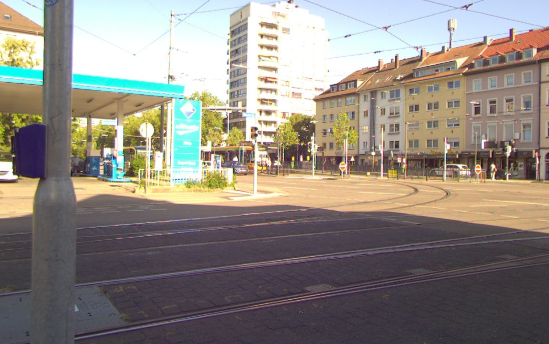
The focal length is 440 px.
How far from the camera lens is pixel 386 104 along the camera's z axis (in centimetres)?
7669

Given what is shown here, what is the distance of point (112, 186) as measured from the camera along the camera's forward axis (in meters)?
18.8

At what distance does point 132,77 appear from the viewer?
22194mm

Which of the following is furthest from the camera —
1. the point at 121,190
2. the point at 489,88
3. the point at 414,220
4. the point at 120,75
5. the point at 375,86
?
the point at 375,86

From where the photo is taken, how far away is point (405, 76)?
73.3 metres

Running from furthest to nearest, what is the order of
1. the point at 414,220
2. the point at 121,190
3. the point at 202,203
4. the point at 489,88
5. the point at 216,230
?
the point at 489,88, the point at 121,190, the point at 202,203, the point at 414,220, the point at 216,230

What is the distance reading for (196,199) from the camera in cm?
1563

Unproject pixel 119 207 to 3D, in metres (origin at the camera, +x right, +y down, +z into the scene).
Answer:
(-4.50, 0.97, 12.49)

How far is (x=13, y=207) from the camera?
40.6 ft

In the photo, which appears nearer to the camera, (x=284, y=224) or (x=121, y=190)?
(x=284, y=224)

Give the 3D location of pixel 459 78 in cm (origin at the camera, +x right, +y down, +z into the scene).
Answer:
(2677, -1309, 6554)

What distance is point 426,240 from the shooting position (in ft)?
25.6

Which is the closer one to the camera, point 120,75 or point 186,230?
point 186,230

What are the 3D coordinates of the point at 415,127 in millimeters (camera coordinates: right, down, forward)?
(22509, -6822, 71819)

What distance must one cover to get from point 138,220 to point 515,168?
60560 mm

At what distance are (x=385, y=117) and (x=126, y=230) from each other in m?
73.0

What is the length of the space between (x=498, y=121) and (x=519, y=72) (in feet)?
21.1

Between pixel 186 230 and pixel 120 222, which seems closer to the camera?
pixel 186 230

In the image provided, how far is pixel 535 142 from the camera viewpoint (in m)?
57.1

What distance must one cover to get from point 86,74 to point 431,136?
5913cm

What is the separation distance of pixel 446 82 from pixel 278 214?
65347 mm

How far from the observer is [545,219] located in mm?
11084

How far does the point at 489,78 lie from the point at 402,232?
202ft
